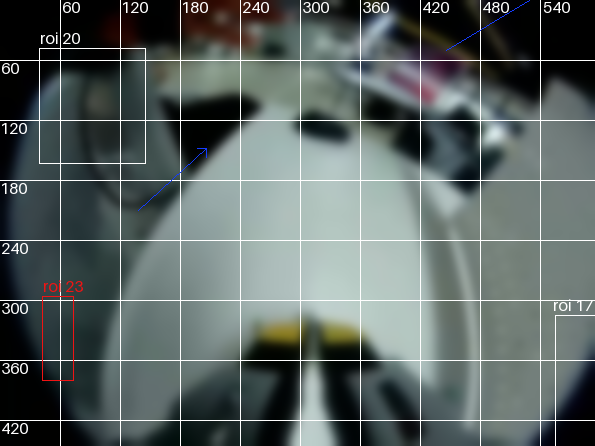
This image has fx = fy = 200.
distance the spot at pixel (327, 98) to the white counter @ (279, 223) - 364.3 cm.
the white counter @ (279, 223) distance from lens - 18.2 cm.
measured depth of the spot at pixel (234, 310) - 12.5 cm.
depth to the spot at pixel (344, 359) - 6.4 cm.
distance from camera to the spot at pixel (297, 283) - 15.3 cm.
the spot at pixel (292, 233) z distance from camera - 18.0 cm.
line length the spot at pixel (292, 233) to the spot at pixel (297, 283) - 4.8 cm.
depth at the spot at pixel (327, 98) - 296.4 cm.
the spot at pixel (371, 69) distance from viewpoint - 293.7 cm.
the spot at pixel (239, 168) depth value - 20.9 cm.
